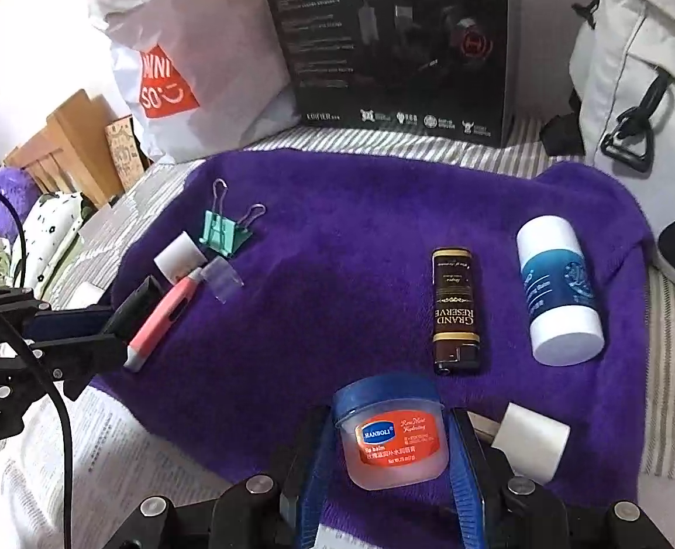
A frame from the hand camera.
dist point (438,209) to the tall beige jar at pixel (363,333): not in frame
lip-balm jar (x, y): (392,436)
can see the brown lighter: true
